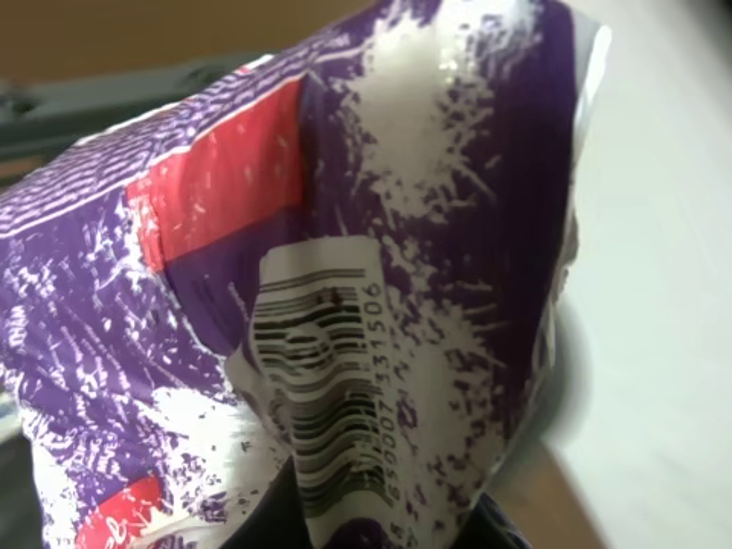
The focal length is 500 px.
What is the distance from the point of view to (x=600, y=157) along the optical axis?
1.641 feet

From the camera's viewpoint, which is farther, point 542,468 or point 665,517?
point 542,468

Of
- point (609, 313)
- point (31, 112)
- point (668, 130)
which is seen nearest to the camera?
point (31, 112)

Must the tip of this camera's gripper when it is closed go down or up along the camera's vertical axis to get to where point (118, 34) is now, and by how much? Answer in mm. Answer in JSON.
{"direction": "up", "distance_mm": 239}

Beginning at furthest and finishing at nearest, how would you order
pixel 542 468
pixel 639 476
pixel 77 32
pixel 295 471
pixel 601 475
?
1. pixel 542 468
2. pixel 601 475
3. pixel 639 476
4. pixel 77 32
5. pixel 295 471

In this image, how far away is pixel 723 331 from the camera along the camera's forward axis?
466 mm

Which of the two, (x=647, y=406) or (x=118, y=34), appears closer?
(x=118, y=34)

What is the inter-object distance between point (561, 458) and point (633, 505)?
0.095m

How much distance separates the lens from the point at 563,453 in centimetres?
65.6

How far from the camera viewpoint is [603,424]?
0.597 meters

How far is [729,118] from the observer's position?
41.4 cm

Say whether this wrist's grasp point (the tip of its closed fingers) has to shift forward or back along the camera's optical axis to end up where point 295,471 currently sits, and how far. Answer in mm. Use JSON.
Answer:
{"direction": "back", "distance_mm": 24}

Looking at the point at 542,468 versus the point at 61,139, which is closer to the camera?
the point at 61,139

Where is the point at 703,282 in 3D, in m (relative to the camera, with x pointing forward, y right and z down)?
(0.466, 0.318, 0.008)

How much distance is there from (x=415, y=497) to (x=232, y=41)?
1.626ft

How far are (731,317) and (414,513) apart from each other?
51.6 centimetres

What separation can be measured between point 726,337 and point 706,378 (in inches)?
1.98

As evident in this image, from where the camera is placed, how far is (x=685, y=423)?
1.705ft

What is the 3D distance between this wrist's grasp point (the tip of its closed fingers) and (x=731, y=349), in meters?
0.509

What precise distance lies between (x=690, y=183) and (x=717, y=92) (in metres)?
0.078

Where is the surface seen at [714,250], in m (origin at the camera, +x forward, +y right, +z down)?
(0.451, 0.318, -0.022)

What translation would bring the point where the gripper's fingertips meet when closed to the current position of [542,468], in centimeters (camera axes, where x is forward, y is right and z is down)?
(57.0, 23.8, 22.7)

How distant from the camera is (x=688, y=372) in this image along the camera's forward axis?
0.502 metres

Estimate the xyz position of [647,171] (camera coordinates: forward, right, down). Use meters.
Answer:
(0.471, 0.267, -0.098)

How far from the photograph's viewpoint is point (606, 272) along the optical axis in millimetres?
533

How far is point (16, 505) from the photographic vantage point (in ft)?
1.212

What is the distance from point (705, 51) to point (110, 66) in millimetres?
500
